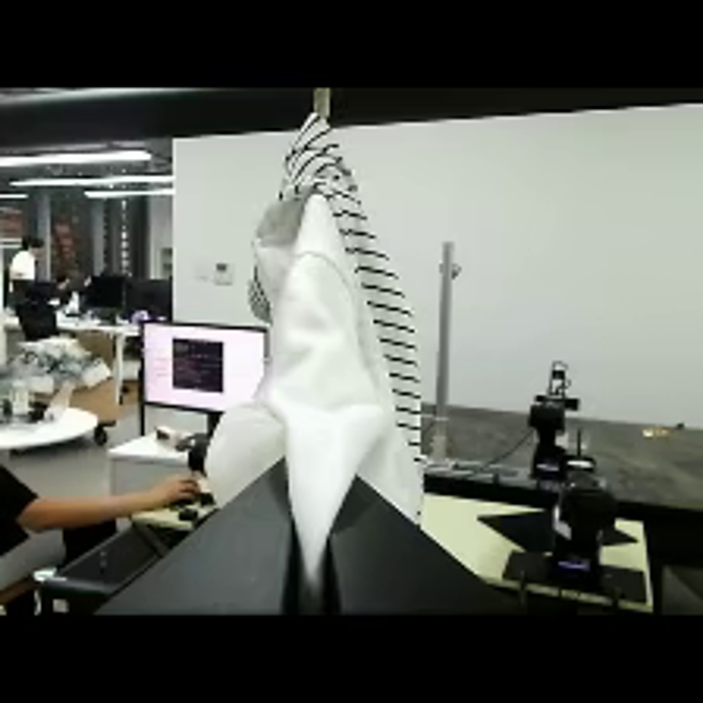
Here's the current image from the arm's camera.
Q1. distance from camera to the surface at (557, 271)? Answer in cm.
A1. 410.2 cm.

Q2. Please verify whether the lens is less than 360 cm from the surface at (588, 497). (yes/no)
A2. Yes.

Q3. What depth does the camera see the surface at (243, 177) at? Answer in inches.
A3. 188.8 in.

